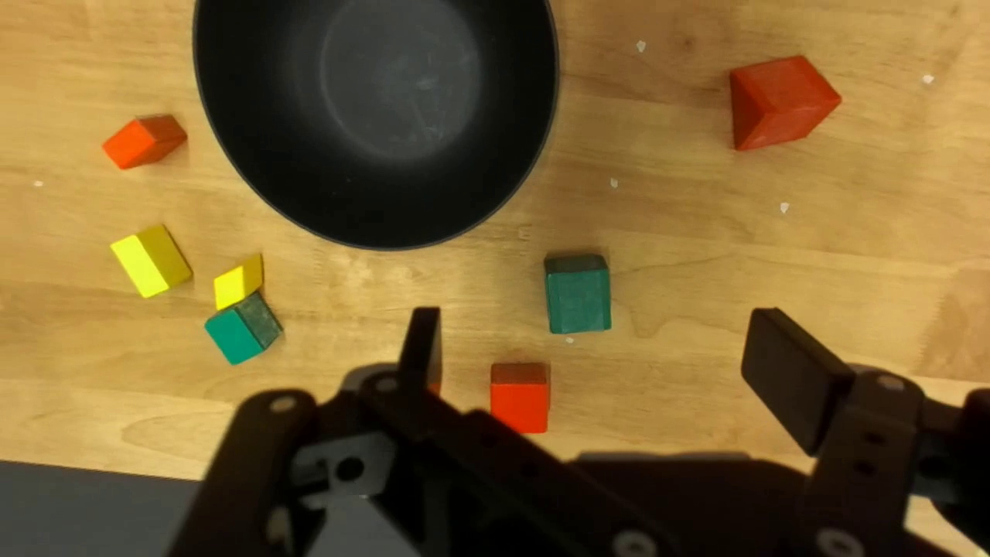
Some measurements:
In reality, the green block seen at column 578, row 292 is 0.037 metres wide.
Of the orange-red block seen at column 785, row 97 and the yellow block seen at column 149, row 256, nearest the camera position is the orange-red block.
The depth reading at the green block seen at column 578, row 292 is 0.337 metres.
